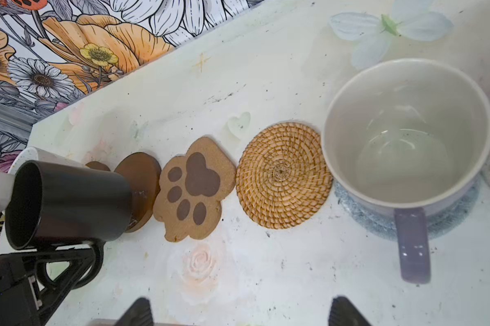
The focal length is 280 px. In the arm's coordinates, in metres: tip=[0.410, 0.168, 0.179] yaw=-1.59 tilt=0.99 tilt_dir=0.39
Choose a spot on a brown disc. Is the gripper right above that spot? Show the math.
Brown disc: at (284, 177)
Where the gripper would land: (343, 293)
Error right in the picture ≈ -0.042 m
Error up in the picture ≈ 0.100 m
Picture right, in the arm's axes = (cos(yaw), sin(yaw)) = (cos(-1.59), sin(-1.59)) = (-0.019, -1.000)
Picture up, in the arm's axes = (-sin(yaw), cos(yaw)) = (1.000, -0.019)
Move = error right × picture right + error up × picture up = -0.042 × (-0.019, -1.000) + 0.100 × (1.000, -0.019) = (0.101, 0.040) m
Target = tip + move = (0.410, 0.168) + (0.101, 0.040) = (0.511, 0.208) m
Length of the move = √(0.101² + 0.040²) = 0.109 m
Lined up (within 0.02 m)? 0.109 ≥ 0.02, so no
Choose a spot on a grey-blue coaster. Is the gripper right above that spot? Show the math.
Grey-blue coaster: at (448, 218)
Where the gripper would land: (343, 293)
Error right in the picture ≈ 0.084 m
Error up in the picture ≈ 0.049 m
Picture right, in the arm's axes = (cos(yaw), sin(yaw)) = (cos(-1.59), sin(-1.59)) = (-0.019, -1.000)
Picture up, in the arm's axes = (-sin(yaw), cos(yaw)) = (1.000, -0.019)
Move = error right × picture right + error up × picture up = 0.084 × (-0.019, -1.000) + 0.049 × (1.000, -0.019) = (0.047, -0.085) m
Target = tip + move = (0.410, 0.168) + (0.047, -0.085) = (0.457, 0.083) m
Length of the move = √(0.047² + (-0.085)²) = 0.097 m
Lined up (within 0.02 m)? 0.097 ≥ 0.02, so no
